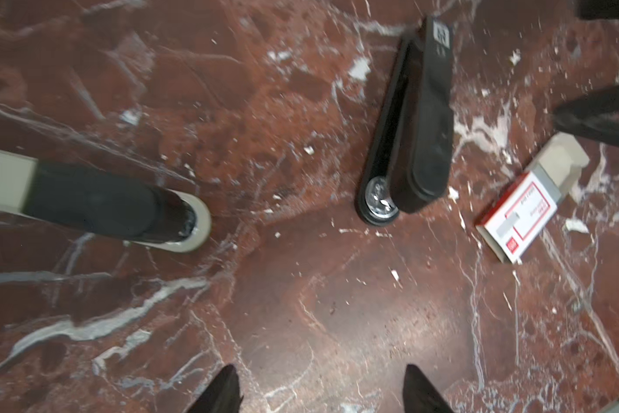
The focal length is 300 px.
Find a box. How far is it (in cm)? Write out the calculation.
Pixel: (515, 218)
Opposite edges: (516, 180), (554, 213)
Span in pixels = √((554 - 516)² + (213 - 180)²) = 50 px
Real span ≈ 4.4 cm
Distance = focal length × real span / span in pixels = 300 × 4.4 / 50 = 26.4 cm
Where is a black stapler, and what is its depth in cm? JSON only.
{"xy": [410, 154], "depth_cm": 17.1}
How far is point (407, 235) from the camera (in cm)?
23.8
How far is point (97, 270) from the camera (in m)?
0.189
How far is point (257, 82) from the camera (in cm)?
22.2
